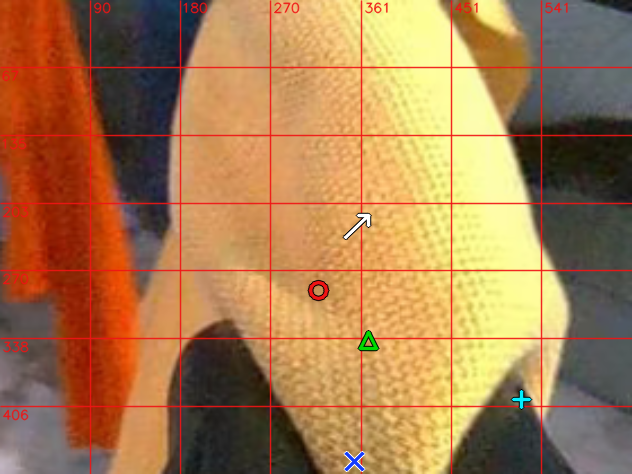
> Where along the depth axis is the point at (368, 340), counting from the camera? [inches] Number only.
3
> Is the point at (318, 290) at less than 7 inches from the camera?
Yes
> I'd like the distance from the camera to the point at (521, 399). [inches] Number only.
3
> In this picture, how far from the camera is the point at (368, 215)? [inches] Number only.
3
